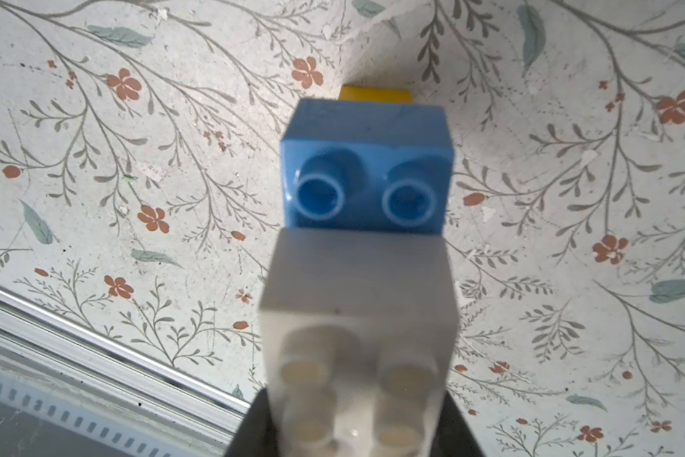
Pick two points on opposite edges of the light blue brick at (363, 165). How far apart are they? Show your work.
True size ≈ 3.2 cm
Endpoints: (282, 162), (452, 170)
Size in the image = sqrt((452 - 282)^2 + (170 - 162)^2) = 170 px
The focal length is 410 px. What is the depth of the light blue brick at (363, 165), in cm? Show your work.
Depth = focal length * true size / size in the image = 410 * 3.2 / 170 = 7.7 cm
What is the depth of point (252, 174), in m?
0.22
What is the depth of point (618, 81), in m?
0.18
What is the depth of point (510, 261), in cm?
23.2
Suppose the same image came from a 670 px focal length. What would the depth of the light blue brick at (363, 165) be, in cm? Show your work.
Depth = focal length * true size / size in the image = 670 * 3.2 / 170 = 12.6 cm
